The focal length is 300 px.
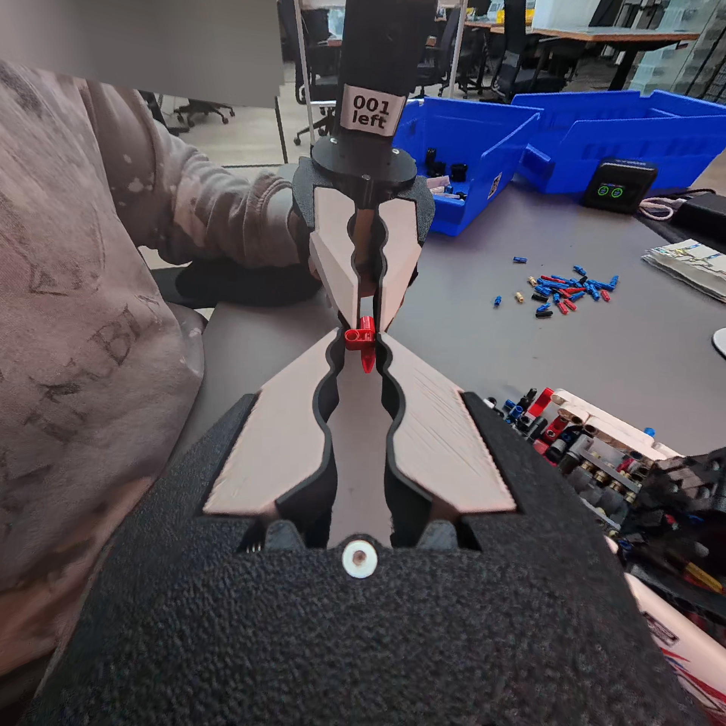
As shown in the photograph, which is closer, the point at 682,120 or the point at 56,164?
the point at 56,164

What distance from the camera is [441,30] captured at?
2.51 metres

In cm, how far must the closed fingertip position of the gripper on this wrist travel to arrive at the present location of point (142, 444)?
16.7

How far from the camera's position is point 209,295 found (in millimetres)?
340

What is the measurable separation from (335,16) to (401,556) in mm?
3219

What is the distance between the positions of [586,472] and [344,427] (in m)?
0.15

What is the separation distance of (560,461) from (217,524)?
0.648 ft

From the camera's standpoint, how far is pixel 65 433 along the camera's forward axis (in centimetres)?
17.1

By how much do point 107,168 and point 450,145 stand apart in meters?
0.56

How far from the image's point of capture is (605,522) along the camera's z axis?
0.16m

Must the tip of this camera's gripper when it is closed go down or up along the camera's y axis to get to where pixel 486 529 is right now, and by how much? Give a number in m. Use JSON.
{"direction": "down", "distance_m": 0.047}

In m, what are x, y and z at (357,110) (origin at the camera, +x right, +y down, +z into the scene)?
(-0.004, -0.166, 0.201)

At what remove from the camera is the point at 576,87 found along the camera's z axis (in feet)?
12.81

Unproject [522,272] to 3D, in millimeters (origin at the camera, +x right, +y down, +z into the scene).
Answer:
(193, -109, 368)

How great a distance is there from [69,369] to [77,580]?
12.0cm

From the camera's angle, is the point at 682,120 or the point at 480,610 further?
the point at 682,120

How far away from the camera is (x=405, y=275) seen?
17.0 centimetres

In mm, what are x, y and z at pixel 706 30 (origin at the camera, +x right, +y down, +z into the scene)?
(3900, -3776, 3458)

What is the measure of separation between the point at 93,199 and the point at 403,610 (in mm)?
277

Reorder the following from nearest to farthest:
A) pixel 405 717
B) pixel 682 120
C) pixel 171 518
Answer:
pixel 405 717 < pixel 171 518 < pixel 682 120

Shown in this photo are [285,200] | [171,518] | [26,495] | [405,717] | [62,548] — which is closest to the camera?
[405,717]

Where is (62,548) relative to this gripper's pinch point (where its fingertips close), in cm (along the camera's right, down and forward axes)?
(-17.2, 12.0, 2.2)

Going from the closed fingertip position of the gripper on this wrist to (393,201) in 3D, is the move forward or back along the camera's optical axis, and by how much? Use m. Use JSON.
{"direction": "forward", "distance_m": 0.043}

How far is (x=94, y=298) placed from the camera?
0.19 m

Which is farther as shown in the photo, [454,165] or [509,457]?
[454,165]

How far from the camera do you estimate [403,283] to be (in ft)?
0.55

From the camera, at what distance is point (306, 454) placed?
7.5cm
